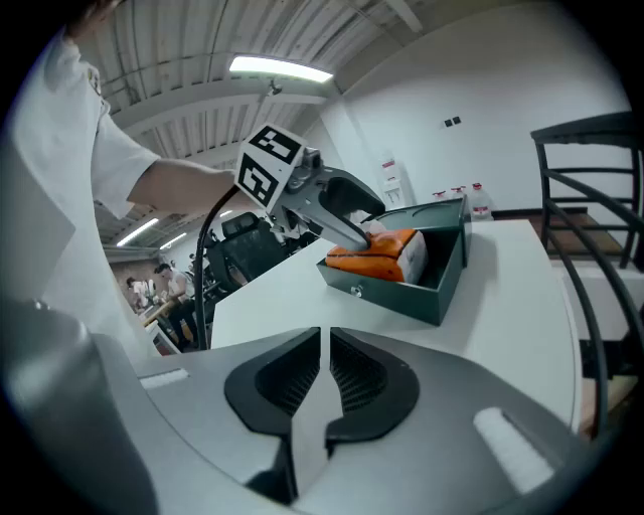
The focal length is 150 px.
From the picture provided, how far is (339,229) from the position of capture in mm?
168

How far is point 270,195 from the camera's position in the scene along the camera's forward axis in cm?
15.8

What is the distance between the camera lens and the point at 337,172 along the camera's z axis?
7.68 inches

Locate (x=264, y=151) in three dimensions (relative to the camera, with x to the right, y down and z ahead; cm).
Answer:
(-6.1, -10.7, 13.5)

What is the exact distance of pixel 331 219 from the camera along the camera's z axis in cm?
16.8

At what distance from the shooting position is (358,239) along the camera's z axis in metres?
0.171

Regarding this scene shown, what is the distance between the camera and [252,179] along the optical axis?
0.506 ft

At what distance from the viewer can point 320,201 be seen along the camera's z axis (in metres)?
0.172

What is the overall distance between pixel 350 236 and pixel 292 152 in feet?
0.360

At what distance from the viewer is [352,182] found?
19.7cm

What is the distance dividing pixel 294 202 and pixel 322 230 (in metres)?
0.047

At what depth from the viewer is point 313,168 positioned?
18.1cm

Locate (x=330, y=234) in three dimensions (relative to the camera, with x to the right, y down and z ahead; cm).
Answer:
(0.9, -2.3, 17.8)

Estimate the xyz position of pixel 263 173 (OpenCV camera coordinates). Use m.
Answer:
(-0.064, -0.087, 0.146)
